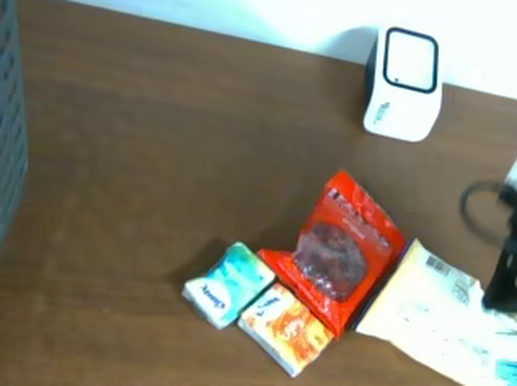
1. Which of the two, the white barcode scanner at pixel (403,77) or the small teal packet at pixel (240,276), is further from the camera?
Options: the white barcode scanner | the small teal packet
the white barcode scanner
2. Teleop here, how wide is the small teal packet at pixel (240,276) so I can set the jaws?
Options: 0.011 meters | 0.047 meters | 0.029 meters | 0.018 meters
0.047 meters
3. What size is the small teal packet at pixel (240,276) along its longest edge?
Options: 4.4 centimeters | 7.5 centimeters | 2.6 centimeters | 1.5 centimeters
7.5 centimeters
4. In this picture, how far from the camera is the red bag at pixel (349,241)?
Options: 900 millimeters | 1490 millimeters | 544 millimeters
544 millimeters
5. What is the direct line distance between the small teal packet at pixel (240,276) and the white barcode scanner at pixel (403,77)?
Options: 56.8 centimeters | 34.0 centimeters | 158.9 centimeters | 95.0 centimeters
34.0 centimeters
